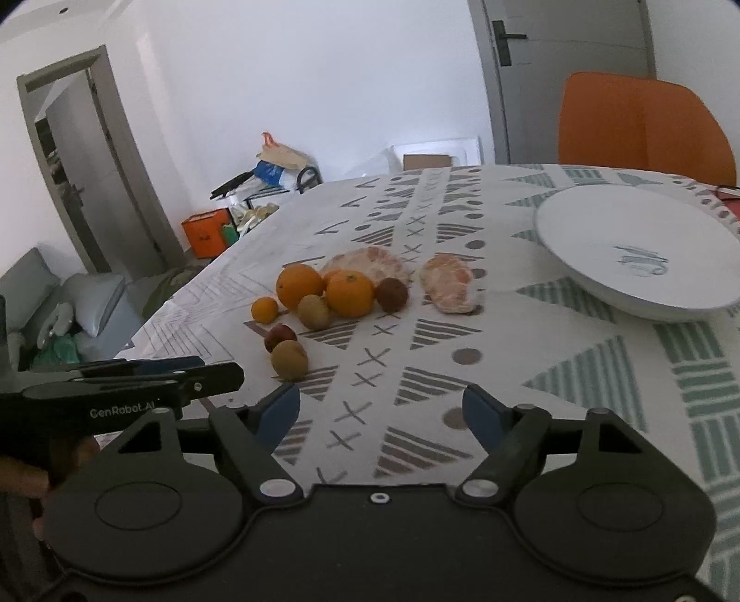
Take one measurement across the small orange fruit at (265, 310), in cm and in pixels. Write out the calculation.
Real size ≈ 2.6 cm
Endpoints: (250, 310), (279, 310)
Size in the image = 279 - 250 = 29 px
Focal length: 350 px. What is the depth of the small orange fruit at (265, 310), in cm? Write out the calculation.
Distance = focal length * real size / size in the image = 350 * 2.6 / 29 = 31.4 cm
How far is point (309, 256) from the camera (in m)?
0.37
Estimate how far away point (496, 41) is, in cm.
117.1
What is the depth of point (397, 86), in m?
1.48
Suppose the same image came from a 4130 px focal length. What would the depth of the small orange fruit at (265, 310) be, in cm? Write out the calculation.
Distance = focal length * real size / size in the image = 4130 * 2.6 / 29 = 370.3 cm
